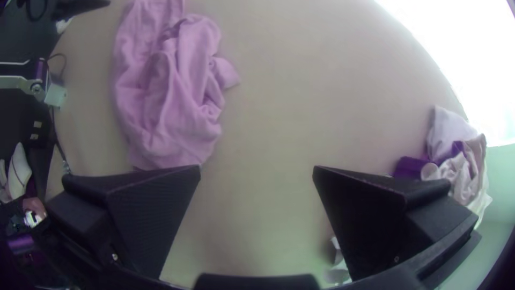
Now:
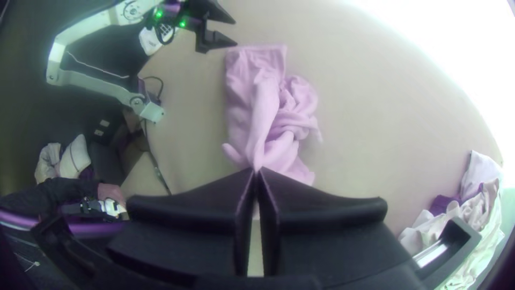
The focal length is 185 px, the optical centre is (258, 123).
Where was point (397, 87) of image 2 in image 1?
[335, 28]
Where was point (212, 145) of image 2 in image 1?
[108, 122]
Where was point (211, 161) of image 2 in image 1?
[108, 141]
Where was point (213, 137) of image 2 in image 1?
[108, 110]
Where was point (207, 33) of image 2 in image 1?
out of view
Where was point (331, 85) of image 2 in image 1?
[245, 26]
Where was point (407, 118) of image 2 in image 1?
[352, 64]
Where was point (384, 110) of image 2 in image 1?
[319, 53]
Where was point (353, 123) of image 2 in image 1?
[276, 69]
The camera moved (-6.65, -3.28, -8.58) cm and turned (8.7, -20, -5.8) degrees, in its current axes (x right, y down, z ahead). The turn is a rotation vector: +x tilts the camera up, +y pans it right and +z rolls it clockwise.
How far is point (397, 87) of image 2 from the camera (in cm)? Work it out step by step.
Match in image 1: (335, 28)
Lens distortion: too large to triangulate
Depth ≈ 32.1 cm
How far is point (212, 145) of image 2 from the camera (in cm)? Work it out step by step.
Match in image 1: (108, 122)
Lens distortion: too large to triangulate
Depth ≈ 41.9 cm
